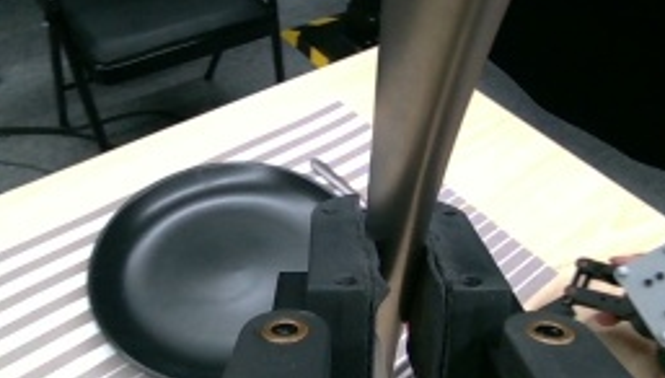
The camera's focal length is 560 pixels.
The plate at (205,262) is how far from the camera? -> 17.3 inches
The spot at pixel (257,348) and the spot at pixel (601,317): how much farther off is the second one? -> 13.9 inches
The spot at pixel (203,42): how much farther than the spot at pixel (107,332)? -> 29.0 inches
How much further from the camera does the spot at pixel (112,112) appear to be than the spot at pixel (345,319)? -> 55.9 inches
Can you tell if the spot at pixel (71,185) is more than 12 inches away from the camera? True or false? -> true
